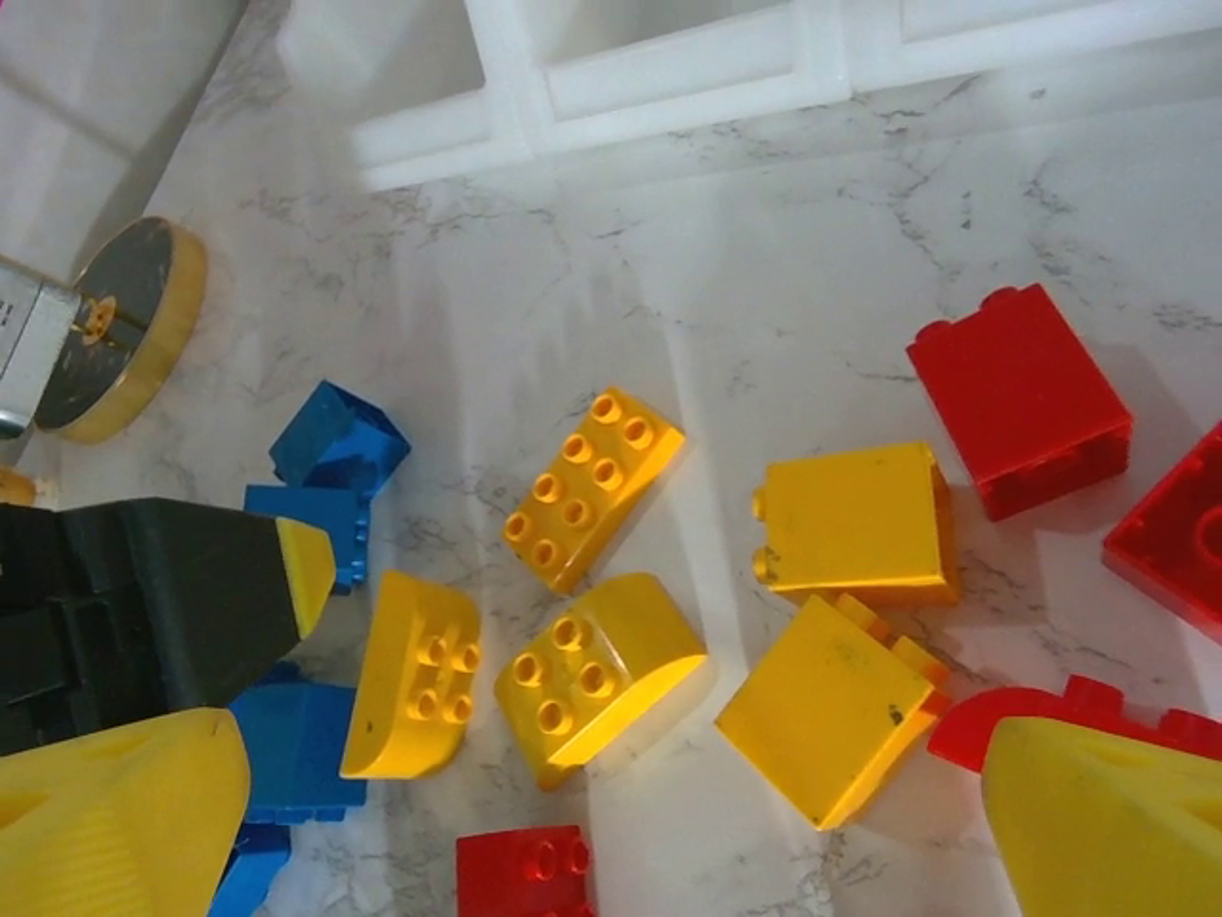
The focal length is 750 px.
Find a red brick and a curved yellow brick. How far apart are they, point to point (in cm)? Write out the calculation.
Red brick: pixel (1018, 398), depth ≈ 16.1 cm
Curved yellow brick: pixel (602, 679), depth ≈ 20.3 cm
Offset in the image plane ≈ 11.5 cm
Depth offset = 20.3 − 16.1 = 4.2 cm
Straight-line distance = √(offset in the image plane² + depth offset²) = √(11.5² + 4.2²) = 12.2 cm
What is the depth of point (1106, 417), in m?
0.151
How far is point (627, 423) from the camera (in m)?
0.236
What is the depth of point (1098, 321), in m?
0.187
